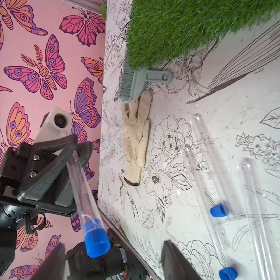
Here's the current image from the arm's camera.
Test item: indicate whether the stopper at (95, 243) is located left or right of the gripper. Should be left.
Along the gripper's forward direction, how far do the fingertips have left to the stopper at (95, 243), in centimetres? Something like 1.5 centimetres.
